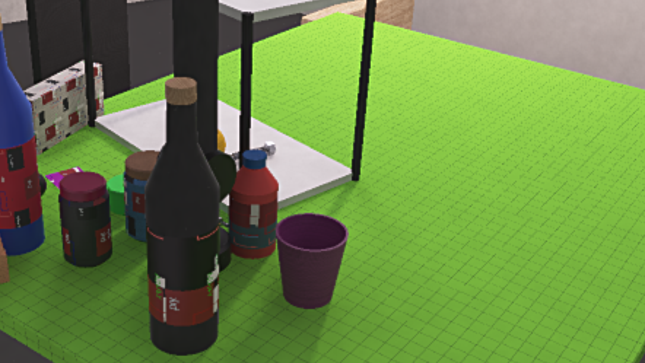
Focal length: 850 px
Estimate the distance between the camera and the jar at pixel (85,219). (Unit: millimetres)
The jar at pixel (85,219) is at a depth of 1012 mm.
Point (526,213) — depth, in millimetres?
In camera coordinates, point (526,213) has a depth of 1246 mm.
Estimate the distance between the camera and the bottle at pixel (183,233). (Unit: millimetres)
The z-distance from the camera to the bottle at pixel (183,233) is 845 mm.
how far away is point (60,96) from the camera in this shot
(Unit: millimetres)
The range from the camera to point (60,96) is 1330 mm.
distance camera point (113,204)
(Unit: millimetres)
From where the picture was taken, point (113,204) is about 1164 mm away.
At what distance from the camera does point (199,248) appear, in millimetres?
From the lens, point (199,248) is about 860 mm away.
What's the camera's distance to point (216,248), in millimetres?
Seen from the camera, point (216,248) lies at a depth of 885 mm.
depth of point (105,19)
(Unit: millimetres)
Point (105,19) lies at roughly 2372 mm from the camera.
